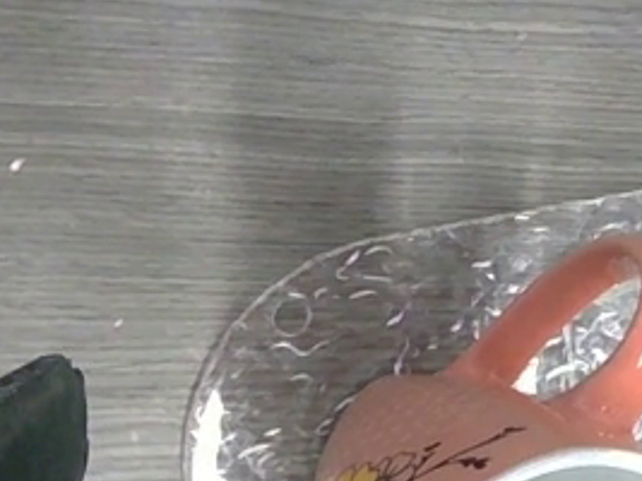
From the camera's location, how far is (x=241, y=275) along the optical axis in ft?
0.884

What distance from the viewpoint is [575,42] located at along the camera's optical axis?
279 mm

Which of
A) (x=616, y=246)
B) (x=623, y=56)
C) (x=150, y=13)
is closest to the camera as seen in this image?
(x=616, y=246)

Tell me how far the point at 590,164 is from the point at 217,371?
0.382ft

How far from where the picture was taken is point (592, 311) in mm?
288

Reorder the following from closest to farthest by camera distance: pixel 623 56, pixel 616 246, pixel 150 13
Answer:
pixel 616 246 < pixel 150 13 < pixel 623 56

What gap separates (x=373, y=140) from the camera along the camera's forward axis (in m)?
0.271

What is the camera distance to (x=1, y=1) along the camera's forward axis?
9.77 inches

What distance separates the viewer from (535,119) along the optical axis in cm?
28.0

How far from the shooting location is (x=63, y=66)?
0.831ft

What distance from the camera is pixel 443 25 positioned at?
271 millimetres

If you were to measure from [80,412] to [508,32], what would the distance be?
0.170 meters

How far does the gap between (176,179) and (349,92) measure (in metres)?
0.049

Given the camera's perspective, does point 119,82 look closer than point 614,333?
Yes

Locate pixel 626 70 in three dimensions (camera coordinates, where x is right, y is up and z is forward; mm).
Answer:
(85, 47, 284)

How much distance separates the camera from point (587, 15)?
279 millimetres

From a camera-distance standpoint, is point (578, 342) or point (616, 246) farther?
point (578, 342)

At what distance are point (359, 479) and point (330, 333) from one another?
0.072 metres

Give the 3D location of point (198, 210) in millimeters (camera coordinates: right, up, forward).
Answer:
(-30, 7, 265)

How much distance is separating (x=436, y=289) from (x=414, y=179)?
1.21 inches

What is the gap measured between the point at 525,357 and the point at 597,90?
0.081m

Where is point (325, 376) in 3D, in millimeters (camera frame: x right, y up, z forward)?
(2, -36, 277)

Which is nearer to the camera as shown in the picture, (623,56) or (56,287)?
(56,287)
